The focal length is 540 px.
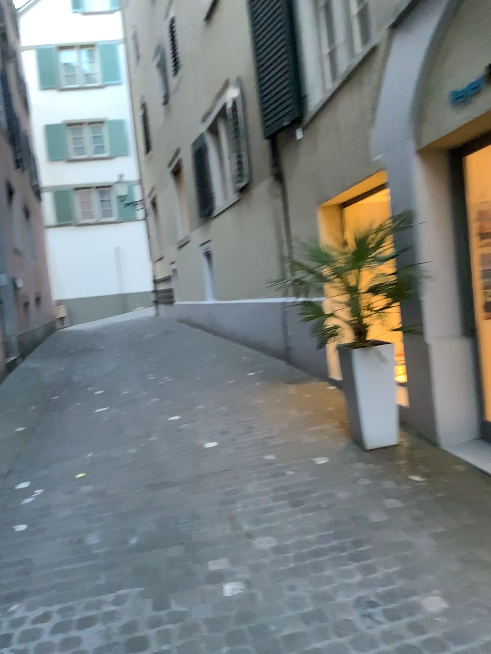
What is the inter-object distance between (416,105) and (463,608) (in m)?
2.83

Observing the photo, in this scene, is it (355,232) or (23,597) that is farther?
(355,232)

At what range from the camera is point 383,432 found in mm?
3703

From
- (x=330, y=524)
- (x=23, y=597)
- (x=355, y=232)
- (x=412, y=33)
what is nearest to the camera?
(x=23, y=597)

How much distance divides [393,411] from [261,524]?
1380 millimetres

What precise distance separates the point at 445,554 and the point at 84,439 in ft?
10.1

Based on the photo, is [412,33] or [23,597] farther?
[412,33]

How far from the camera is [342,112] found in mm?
4352

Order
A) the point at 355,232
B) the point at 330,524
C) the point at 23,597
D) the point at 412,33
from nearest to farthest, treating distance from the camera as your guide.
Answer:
the point at 23,597, the point at 330,524, the point at 412,33, the point at 355,232

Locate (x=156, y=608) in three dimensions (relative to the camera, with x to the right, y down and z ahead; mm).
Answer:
(-362, 1182, 2232)

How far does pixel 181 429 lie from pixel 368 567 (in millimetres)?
2491

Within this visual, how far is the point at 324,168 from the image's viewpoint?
4719 millimetres

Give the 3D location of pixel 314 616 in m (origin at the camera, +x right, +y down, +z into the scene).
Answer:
(0.27, 1.13, 2.08)

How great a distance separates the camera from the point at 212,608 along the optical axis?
7.19ft

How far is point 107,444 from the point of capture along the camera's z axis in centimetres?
436

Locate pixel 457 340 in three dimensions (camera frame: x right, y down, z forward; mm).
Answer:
(1451, 136, 3703)

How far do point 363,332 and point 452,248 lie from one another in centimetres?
82

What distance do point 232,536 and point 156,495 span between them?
2.45 ft

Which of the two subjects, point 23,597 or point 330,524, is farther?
point 330,524

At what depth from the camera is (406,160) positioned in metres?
3.65

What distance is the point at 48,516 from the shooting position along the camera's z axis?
317 centimetres

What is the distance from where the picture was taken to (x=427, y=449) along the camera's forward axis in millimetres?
3590

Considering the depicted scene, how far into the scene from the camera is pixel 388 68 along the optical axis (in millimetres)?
3572
